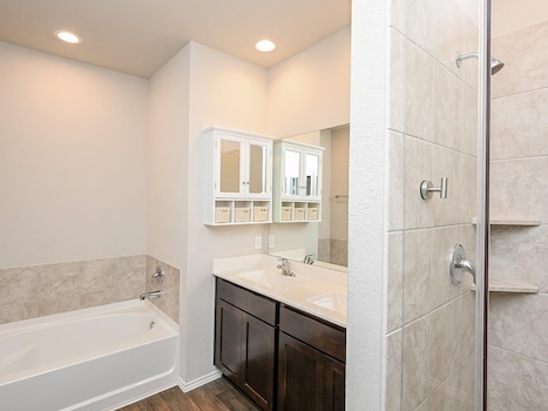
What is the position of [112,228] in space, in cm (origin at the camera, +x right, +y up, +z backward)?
(-156, -22, -282)

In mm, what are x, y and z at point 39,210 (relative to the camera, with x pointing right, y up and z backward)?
(-1982, -44, -2463)

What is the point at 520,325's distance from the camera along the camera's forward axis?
1454 millimetres

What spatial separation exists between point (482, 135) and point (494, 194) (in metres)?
0.72

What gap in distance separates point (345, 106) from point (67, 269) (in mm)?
2684

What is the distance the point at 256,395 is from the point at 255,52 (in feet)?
8.43

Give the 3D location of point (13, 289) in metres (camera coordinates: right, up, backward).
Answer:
(-2.09, -0.67, -2.34)

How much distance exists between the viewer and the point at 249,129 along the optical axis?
2.64m

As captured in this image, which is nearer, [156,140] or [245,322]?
[245,322]

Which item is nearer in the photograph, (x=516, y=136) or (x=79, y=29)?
(x=516, y=136)

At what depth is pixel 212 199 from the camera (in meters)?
2.27

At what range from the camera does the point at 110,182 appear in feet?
9.21

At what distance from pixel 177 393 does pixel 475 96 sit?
2567 millimetres

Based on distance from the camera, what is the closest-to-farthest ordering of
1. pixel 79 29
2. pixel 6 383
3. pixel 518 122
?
1. pixel 518 122
2. pixel 6 383
3. pixel 79 29

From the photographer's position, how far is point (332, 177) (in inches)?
86.0

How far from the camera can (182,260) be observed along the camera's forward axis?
2336 mm

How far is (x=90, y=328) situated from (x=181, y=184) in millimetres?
1523

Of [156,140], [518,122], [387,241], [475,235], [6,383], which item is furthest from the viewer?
[156,140]

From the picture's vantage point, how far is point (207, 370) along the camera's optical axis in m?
2.39

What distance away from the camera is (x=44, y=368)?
6.10ft

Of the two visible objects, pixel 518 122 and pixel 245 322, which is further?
pixel 245 322

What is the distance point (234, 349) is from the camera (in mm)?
2204

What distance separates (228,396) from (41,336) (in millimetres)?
1589
